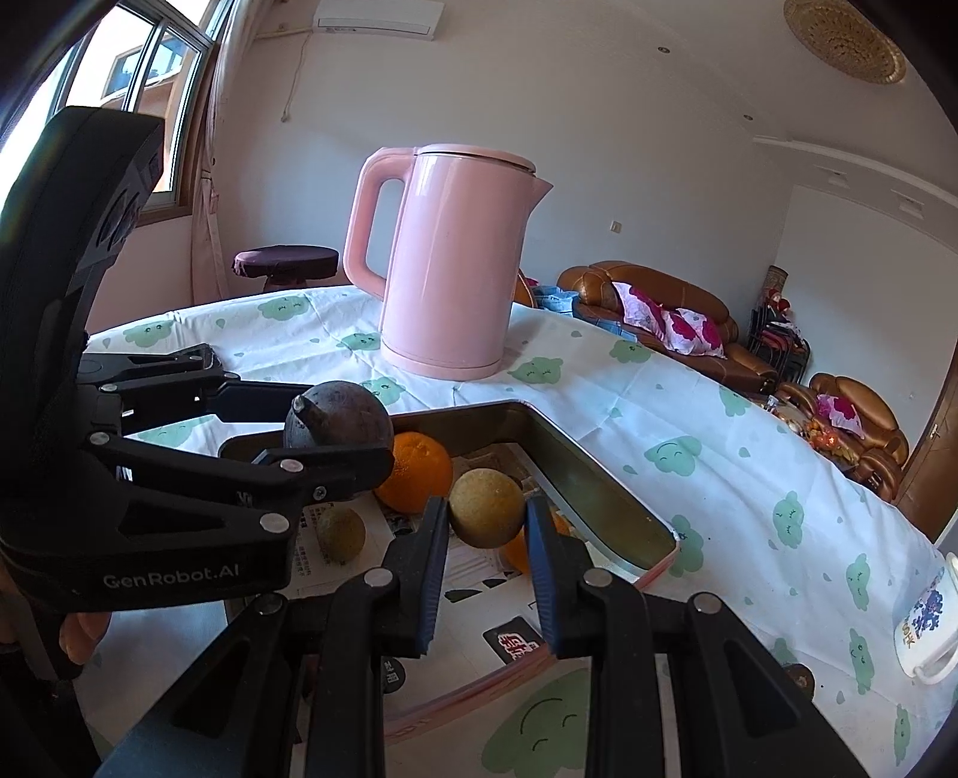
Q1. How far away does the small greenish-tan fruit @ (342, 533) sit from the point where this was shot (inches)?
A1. 6.2

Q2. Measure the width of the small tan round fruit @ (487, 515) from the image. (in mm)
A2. 24

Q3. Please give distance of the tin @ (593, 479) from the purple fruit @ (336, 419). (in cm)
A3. 15.0

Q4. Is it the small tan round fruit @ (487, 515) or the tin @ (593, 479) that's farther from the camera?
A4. tin

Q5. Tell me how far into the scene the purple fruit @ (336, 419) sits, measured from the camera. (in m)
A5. 0.131

